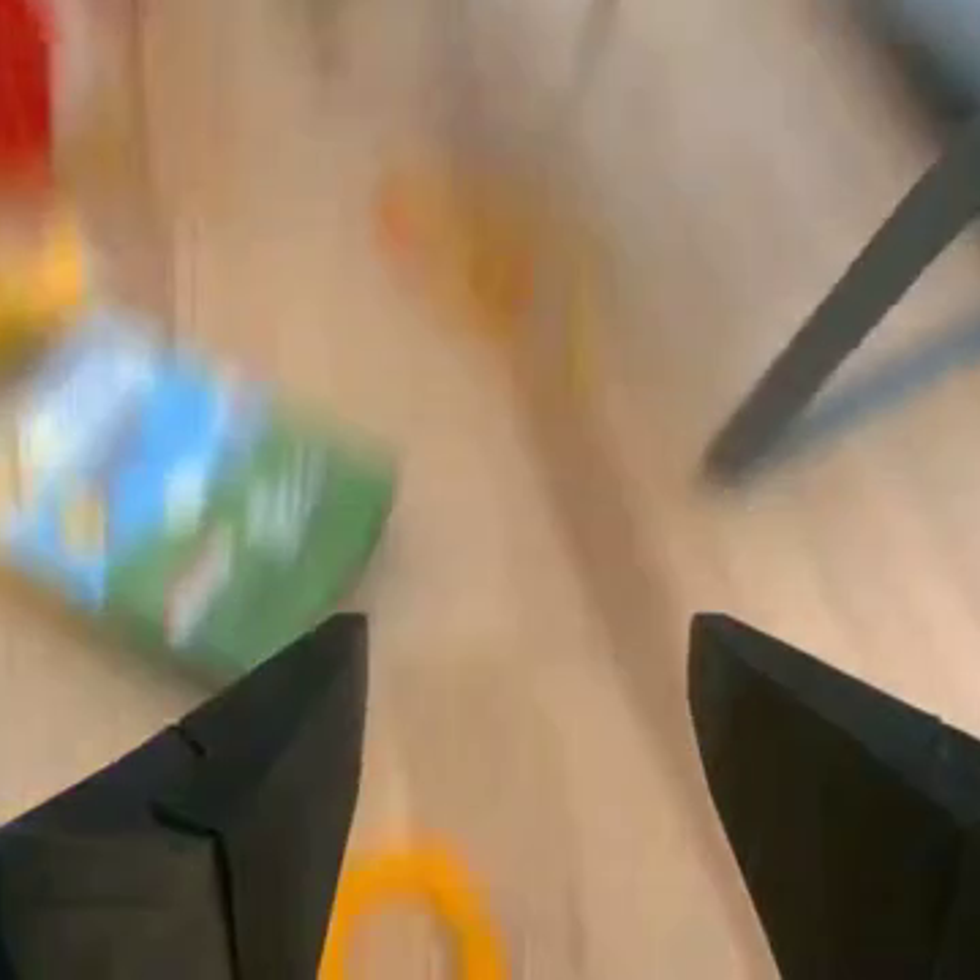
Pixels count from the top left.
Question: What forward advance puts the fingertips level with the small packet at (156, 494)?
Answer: Around 11.5 cm forward.

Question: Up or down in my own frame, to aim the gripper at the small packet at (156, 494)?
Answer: Move down.

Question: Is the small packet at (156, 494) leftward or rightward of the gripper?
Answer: left

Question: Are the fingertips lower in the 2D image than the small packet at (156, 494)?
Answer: Yes.

